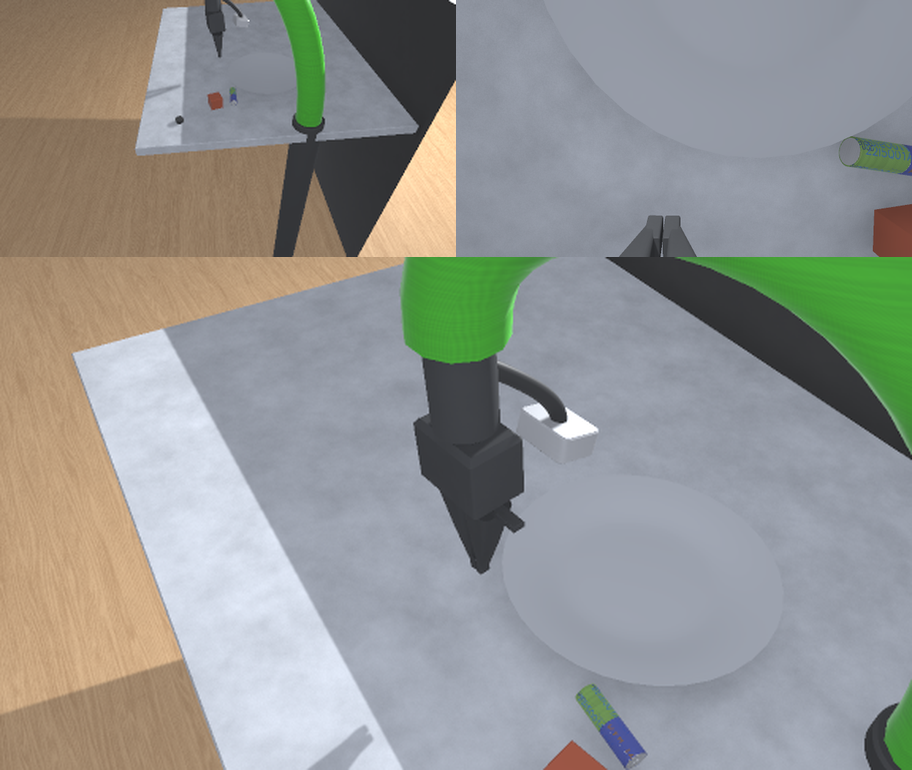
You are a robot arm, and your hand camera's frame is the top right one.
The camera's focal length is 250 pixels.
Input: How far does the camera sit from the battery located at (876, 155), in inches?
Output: That's 6.5 inches.
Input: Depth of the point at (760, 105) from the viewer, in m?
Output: Approximately 0.163 meters.
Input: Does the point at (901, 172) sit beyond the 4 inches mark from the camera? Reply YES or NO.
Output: YES
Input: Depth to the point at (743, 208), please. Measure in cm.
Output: The point at (743, 208) sits about 19.2 centimeters away.
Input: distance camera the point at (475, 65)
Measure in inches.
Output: 6.3 inches.
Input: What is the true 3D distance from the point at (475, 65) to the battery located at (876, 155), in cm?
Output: approx 26.3 centimeters
